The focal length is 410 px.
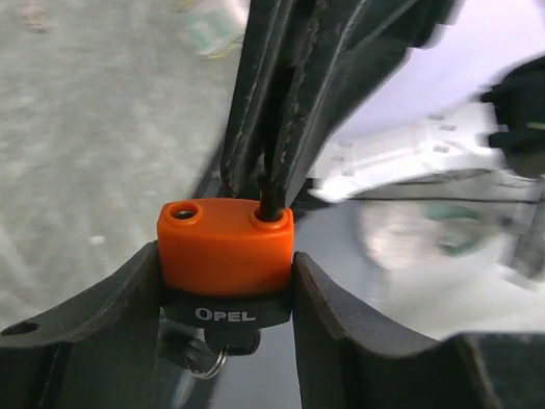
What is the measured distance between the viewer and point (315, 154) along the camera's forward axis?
0.388ft

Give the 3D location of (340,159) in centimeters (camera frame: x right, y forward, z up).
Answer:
(7.8, 47.4, 5.1)

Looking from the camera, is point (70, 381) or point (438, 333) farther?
point (438, 333)

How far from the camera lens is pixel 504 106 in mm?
386

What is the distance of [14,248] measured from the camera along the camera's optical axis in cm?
34.0

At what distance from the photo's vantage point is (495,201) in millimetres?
814

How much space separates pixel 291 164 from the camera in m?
0.100

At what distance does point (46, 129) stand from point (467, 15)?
2.003ft

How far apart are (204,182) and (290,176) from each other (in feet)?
1.535

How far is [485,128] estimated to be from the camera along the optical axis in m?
0.396

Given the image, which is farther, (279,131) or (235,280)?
(235,280)

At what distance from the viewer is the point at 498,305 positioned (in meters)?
1.306

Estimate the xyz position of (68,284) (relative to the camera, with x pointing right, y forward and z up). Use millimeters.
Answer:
(-194, 373, -76)

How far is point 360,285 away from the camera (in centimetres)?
91.0

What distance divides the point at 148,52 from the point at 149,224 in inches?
8.87

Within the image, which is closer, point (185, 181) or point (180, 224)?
point (180, 224)

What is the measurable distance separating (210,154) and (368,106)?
35.7 centimetres
